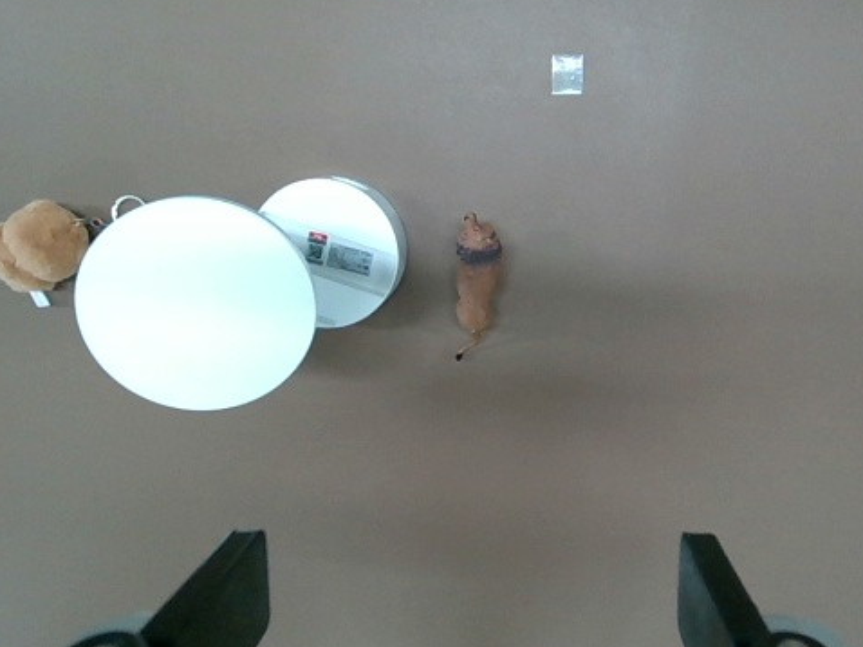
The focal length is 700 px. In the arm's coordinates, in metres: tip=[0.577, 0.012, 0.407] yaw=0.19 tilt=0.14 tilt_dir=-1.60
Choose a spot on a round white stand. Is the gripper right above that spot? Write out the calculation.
Round white stand: at (195, 293)
Where the gripper would land: (522, 249)
Gap right in the image ≈ -0.163 m
Gap up in the image ≈ 0.016 m, ignoring height (the point only appears below the landing spot because of the viewpoint)
Image right, in the arm's axes = (cos(yaw), sin(yaw)) = (cos(0.19), sin(0.19)) = (0.982, 0.189)
Image up, in the arm's axes = (-sin(yaw), cos(yaw)) = (-0.189, 0.982)
Move = gap right × image right + gap up × image up = -0.163 × (0.982, 0.189) + 0.016 × (-0.189, 0.982) = (-0.163, -0.015) m
New position = tip + move = (0.577, 0.012) + (-0.163, -0.015) = (0.414, -0.003) m
Distance to move = √((-0.163)² + (-0.015)²) = 0.164 m
Lined up (within 0.02 m)? 0.164 ≥ 0.02, so no
